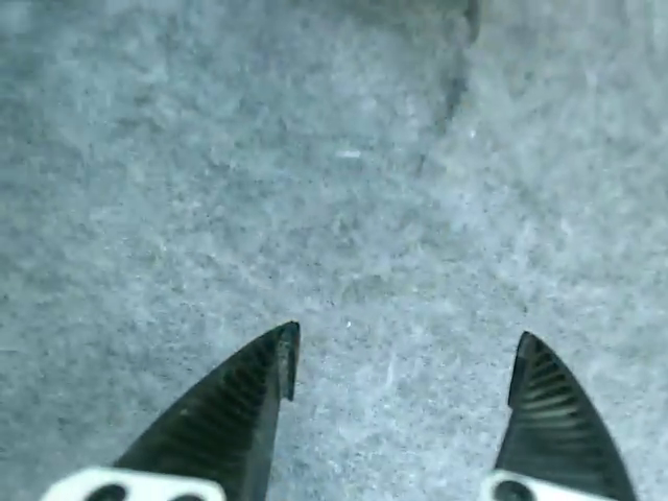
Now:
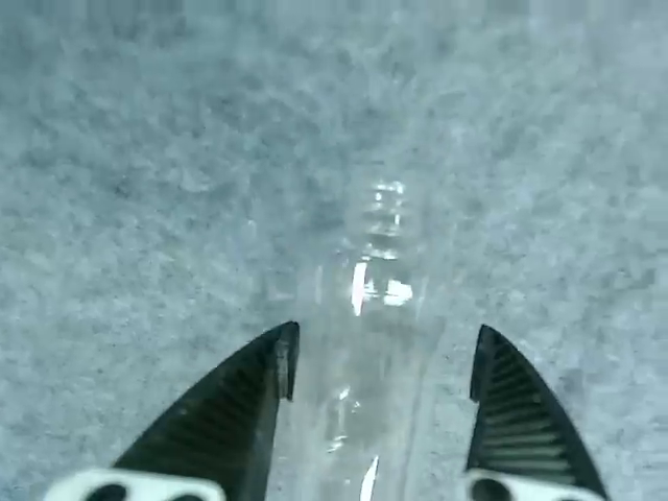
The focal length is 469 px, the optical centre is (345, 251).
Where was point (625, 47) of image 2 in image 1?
out of view
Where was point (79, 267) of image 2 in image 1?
[588, 250]
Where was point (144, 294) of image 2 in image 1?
[626, 293]
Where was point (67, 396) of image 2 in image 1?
[482, 369]
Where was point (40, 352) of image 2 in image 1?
[491, 318]
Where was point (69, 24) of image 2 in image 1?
out of view
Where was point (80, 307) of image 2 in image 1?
[561, 286]
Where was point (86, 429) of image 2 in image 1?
[474, 410]
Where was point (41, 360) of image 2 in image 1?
[485, 326]
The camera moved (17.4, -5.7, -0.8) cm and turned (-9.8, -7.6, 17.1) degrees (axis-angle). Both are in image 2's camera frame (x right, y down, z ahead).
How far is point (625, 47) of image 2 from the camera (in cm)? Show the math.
Match in image 1: out of view, so can't triangulate
Depth ≈ 11.8 cm
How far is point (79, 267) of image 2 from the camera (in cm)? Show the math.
Match in image 1: (588, 250)
Lens distortion: small
Without the rotation = (588, 250) rotated by (9.8, 7.6, -17.1) degrees = (656, 76)
Disparity in x = 656 − 79 = 577 px
Pixels from centre = 656 − 345 = 311 px
Depth = (focal length × move right − pixels from centre × move ahead) / disparity = (469 × 17.4 − 311 × (-0.8)) / 577 = (8160.6 − (-248.8)) / 577 = 8409.4 / 577 = 14.6 cm
